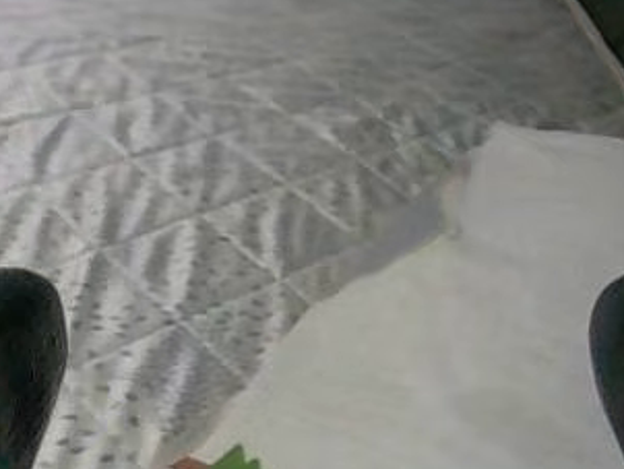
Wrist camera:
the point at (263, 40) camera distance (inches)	37.8
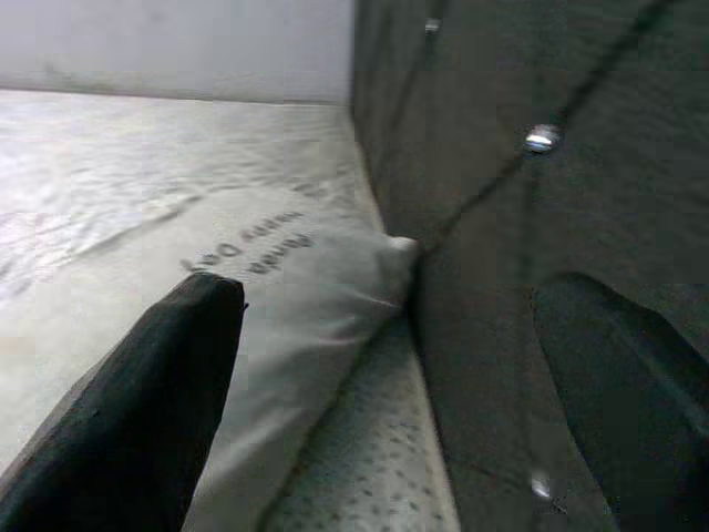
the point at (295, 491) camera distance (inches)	16.8
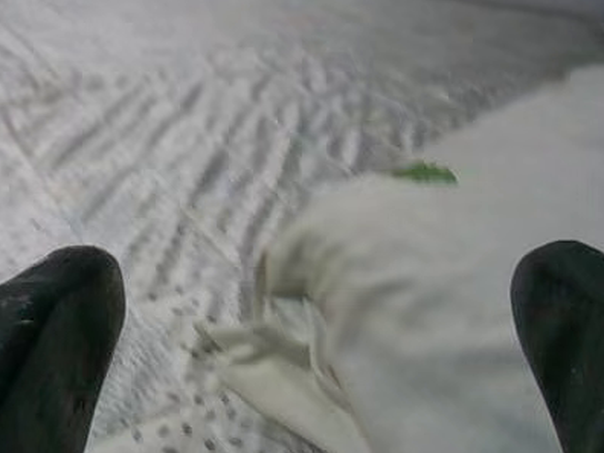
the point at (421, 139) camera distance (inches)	30.2
